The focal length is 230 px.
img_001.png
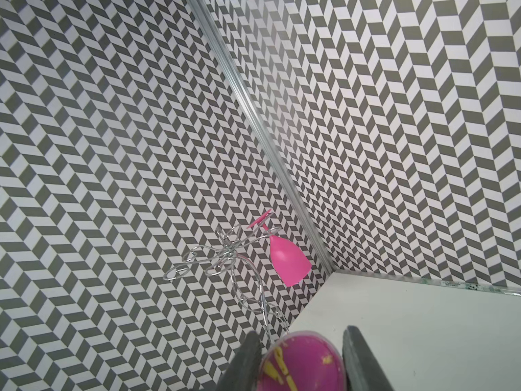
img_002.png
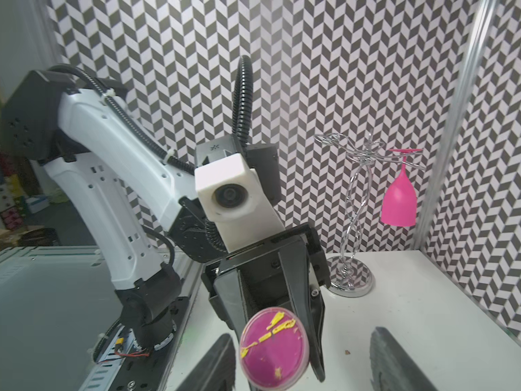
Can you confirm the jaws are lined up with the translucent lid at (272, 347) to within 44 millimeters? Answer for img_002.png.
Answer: yes
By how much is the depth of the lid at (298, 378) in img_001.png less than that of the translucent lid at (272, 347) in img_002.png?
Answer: 30 millimeters
